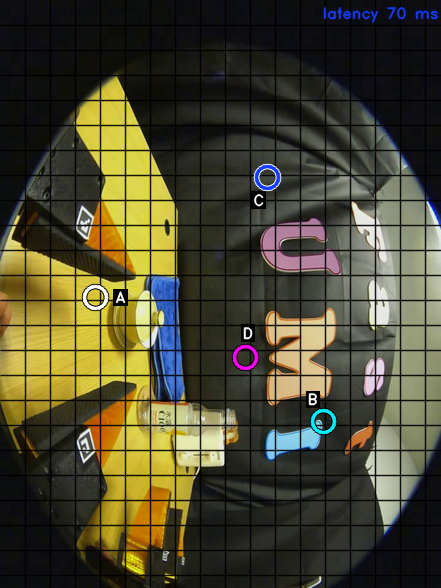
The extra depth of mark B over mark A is 14.5 inches.
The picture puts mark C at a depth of 26.2 inches.
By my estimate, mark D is 24.8 inches from the camera.
